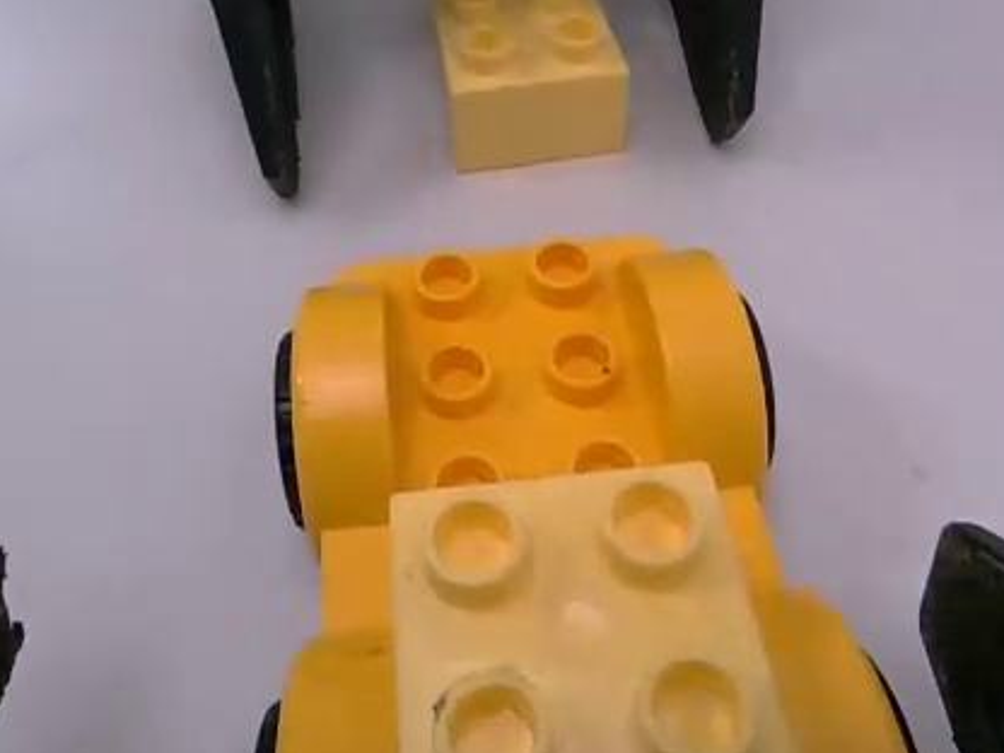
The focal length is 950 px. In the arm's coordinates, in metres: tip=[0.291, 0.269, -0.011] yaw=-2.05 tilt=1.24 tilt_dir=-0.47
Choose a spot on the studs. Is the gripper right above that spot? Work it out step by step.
Studs: at (693, 708)
Where the gripper would land: (465, 585)
Error right in the picture: about 0.018 m
Error up in the picture: about -0.015 m
Picture right, in the arm's axes = (cos(yaw), sin(yaw)) = (cos(-2.05), sin(-2.05)) = (-0.461, -0.887)
Picture up, in the arm's axes = (-sin(yaw), cos(yaw)) = (0.887, -0.461)
Move = error right * picture right + error up * picture up = 0.018 * (-0.461, -0.887) + (-0.015) * (0.887, -0.461) = (-0.022, -0.009) m
Goal = tip + move = (0.291, 0.269) + (-0.022, -0.009) = (0.269, 0.260) m
Length of the move = sqrt((-0.022)^2 + (-0.009)^2) = 0.024 m
Lined up (within 0.02 m)? 0.024 >= 0.02, so no
